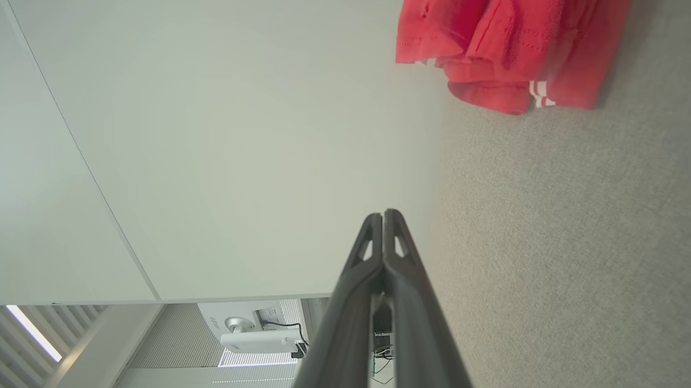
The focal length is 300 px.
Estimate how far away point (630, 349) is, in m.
0.143
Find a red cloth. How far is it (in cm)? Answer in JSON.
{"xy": [512, 13], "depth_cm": 14.0}
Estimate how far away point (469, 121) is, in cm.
32.1
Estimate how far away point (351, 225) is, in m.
0.920
